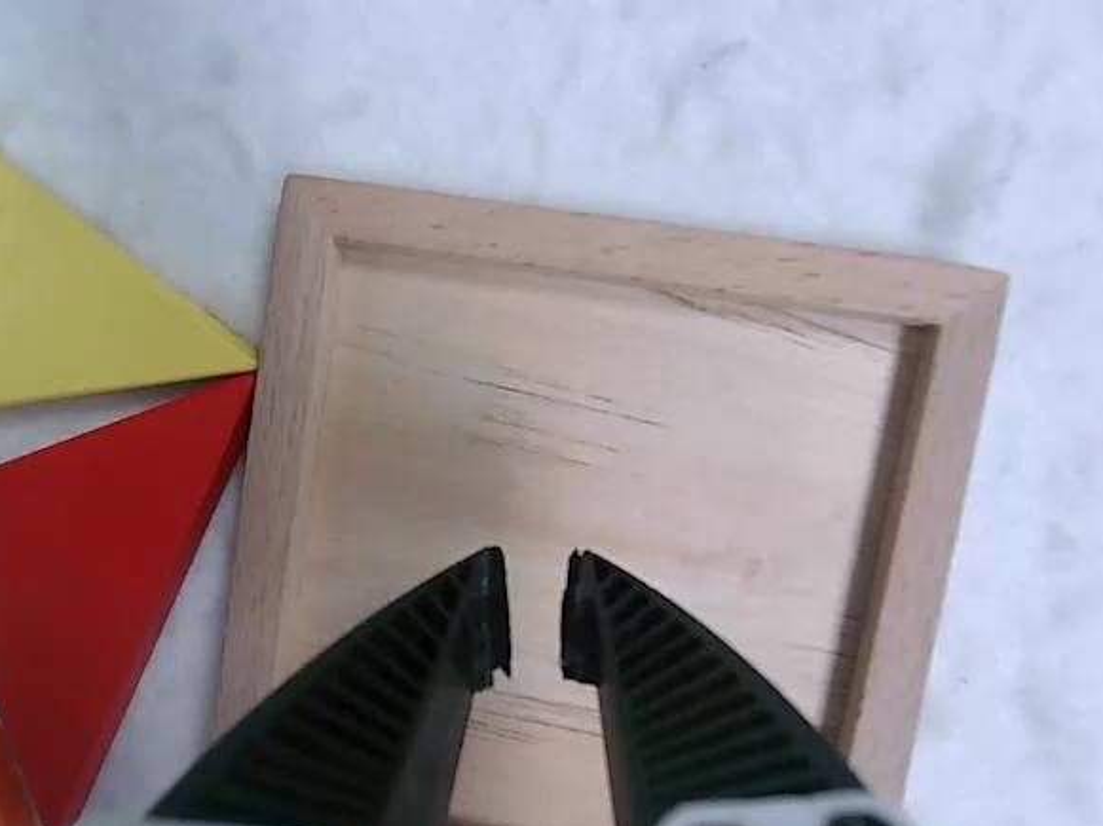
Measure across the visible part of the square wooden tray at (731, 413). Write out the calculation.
Physical size ~ 12.4 cm
Edges: (242, 519), (936, 613)
Apparent size = sqrt((936 - 242)**2 + (613 - 519)**2) = 700 px
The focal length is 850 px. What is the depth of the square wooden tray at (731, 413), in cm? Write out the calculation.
Depth = focal length * physical size / apparent size = 850 * 12.4 / 700 = 15.1 cm
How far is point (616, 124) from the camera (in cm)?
14.8
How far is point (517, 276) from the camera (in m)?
0.15
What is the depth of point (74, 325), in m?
0.15
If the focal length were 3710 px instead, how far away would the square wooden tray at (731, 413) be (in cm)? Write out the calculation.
Depth = focal length * physical size / apparent size = 3710 * 12.4 / 700 = 65.7 cm
